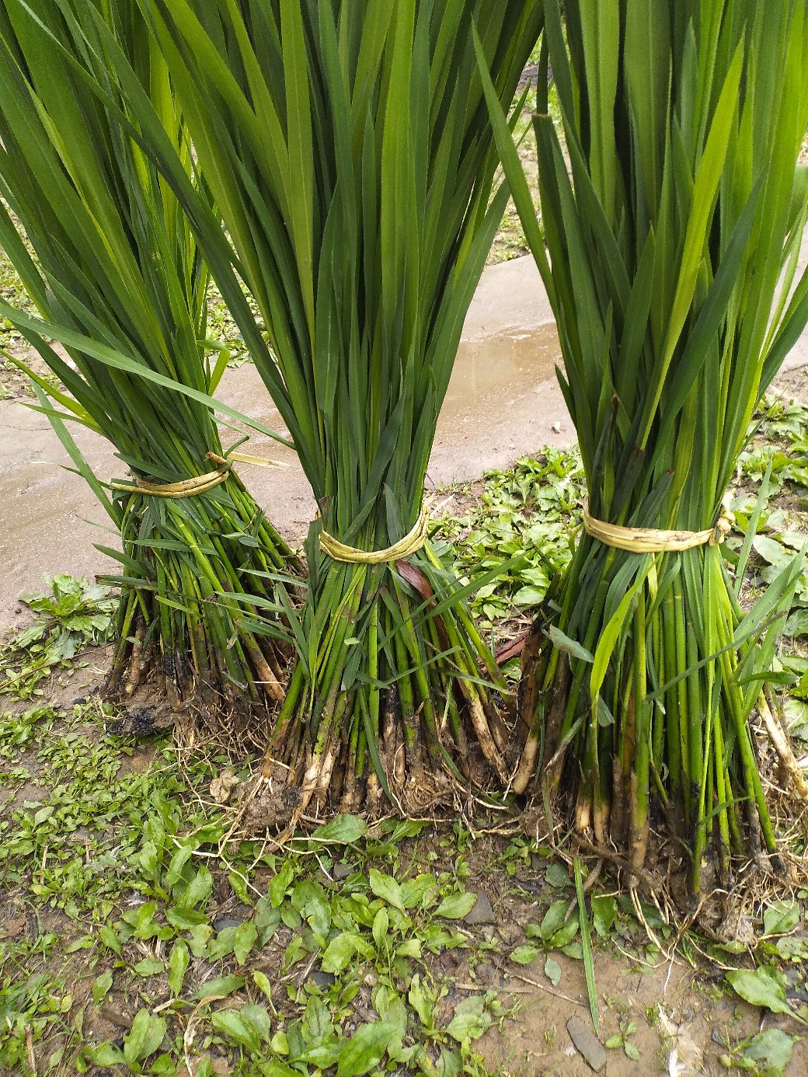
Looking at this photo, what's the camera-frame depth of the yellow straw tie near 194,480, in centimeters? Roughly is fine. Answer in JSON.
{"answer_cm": 78}
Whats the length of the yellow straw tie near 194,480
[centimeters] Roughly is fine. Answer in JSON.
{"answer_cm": 13}
